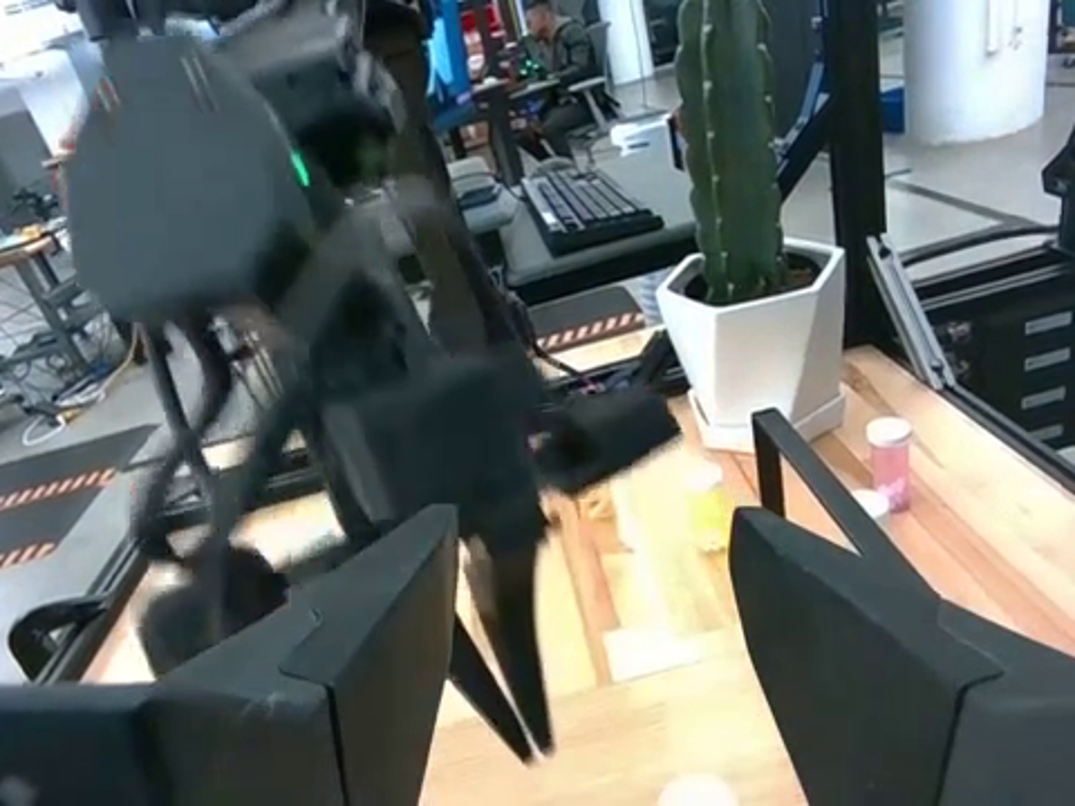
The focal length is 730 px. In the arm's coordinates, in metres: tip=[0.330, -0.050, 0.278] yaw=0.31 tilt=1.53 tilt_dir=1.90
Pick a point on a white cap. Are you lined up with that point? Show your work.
White cap: at (890, 428)
Where the gripper would land if lowered vertically: below the image
Error right in the image ≈ 0.189 m
Error up in the image ≈ 0.349 m
Image right, in the arm's axes = (cos(yaw), sin(yaw)) = (cos(0.31), sin(0.31)) = (0.952, 0.305)
Image up, in the arm's axes = (-sin(yaw), cos(yaw)) = (-0.305, 0.952)
Move = error right × image right + error up × image up = 0.189 × (0.952, 0.305) + 0.349 × (-0.305, 0.952) = (0.073, 0.390) m
New position = tip + move = (0.330, -0.050) + (0.073, 0.390) = (0.403, 0.340) m
Length of the move = √(0.073² + 0.390²) = 0.397 m
Lined up (within 0.02 m)? 0.397 ≥ 0.02, so no
